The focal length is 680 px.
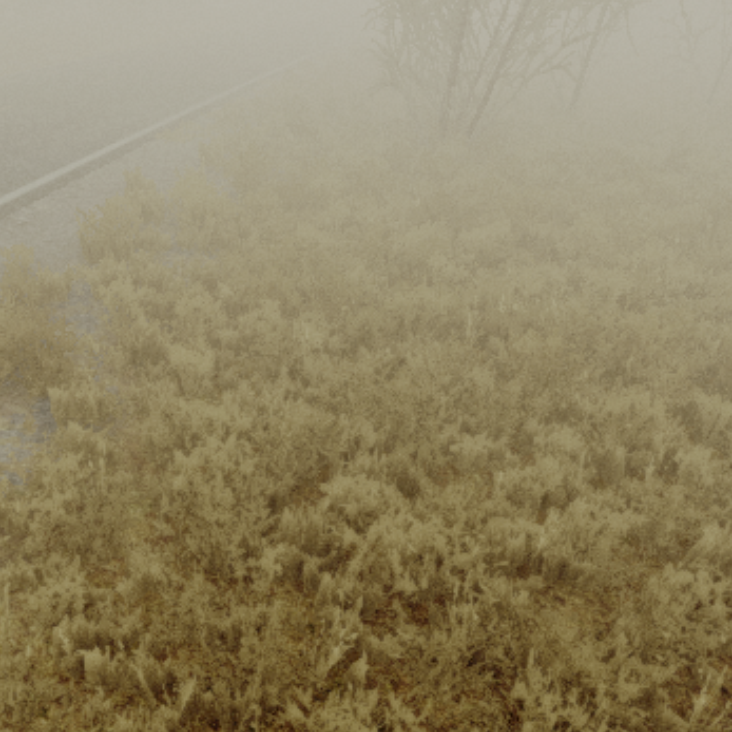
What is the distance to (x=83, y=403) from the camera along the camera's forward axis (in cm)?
541

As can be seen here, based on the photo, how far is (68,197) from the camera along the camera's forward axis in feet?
35.7

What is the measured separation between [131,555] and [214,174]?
10.1m

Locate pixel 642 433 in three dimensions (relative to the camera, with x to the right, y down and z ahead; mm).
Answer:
(2169, 606, 5947)

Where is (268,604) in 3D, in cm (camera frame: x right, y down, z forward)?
(-62, 153, 410)

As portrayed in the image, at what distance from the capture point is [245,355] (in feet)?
20.9

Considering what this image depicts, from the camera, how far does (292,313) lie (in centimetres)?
742

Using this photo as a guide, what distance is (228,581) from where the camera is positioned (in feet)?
13.8

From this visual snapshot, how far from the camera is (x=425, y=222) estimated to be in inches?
431

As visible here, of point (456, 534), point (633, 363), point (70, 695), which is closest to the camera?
point (70, 695)

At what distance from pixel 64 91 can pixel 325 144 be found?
825cm

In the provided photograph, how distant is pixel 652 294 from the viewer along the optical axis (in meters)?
9.15

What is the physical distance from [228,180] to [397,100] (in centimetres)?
1011

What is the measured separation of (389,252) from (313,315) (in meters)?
2.00

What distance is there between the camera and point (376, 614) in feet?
13.7

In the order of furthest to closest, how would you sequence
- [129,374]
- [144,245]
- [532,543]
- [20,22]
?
[20,22], [144,245], [129,374], [532,543]

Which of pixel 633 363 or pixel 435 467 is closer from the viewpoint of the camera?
pixel 435 467

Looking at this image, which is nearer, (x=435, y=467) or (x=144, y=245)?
(x=435, y=467)

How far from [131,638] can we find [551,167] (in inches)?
486

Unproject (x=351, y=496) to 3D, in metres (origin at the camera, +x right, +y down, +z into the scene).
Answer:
(-0.12, 0.93, 4.69)

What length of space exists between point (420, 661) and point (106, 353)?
443 centimetres

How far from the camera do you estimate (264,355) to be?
6439 mm

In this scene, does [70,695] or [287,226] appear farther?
[287,226]
